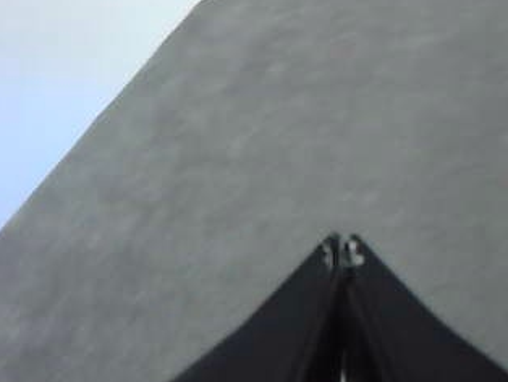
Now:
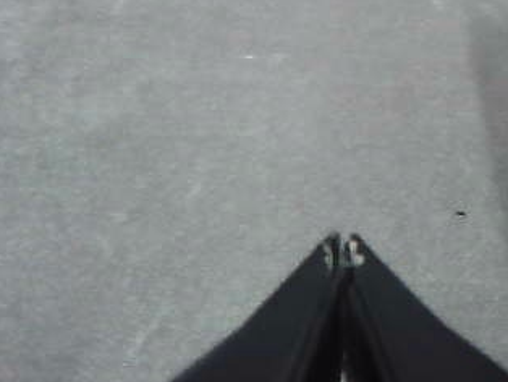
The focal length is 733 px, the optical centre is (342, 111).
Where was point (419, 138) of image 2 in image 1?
[494, 277]
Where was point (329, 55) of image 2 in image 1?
[414, 195]
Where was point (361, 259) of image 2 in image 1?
on the gripper
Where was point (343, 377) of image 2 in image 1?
on the gripper
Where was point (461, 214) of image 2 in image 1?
out of view
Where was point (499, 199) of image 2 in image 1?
out of view
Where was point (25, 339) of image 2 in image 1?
out of view
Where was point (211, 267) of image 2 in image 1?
out of view
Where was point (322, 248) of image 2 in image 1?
on the gripper
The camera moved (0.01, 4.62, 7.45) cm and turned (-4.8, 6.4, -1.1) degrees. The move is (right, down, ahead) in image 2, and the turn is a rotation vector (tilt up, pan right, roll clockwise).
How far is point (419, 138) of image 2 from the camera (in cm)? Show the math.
Same point in image 1: (494, 277)
Lens distortion: small
With the camera's turn undone = (494, 277) rotated by (4.8, -6.4, 1.1) degrees = (406, 213)
Disparity in y = 213 - 138 = 75 px
Pixels from centre = 213 - 111 = 102 px
Depth = (focal length * move down - pixels from centre * move ahead) / disparity = (733 * 4.62 - 102 * 7.45) / 75 = (3386.46 - 759.9) / 75 = 2626.56 / 75 = 35.0 cm
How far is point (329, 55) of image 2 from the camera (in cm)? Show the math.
Same point in image 1: (414, 195)
Lens distortion: small
With the camera's turn undone = (414, 195) rotated by (4.8, -6.4, 1.1) degrees = (331, 134)
Disparity in y = 134 - 55 = 79 px
Pixels from centre = 134 - 111 = 23 px
Depth = (focal length * move down - pixels from centre * move ahead) / disparity = (733 * 4.62 - 23 * 7.45) / 79 = (3386.46 - 171.35) / 79 = 3215.11 / 79 = 40.7 cm
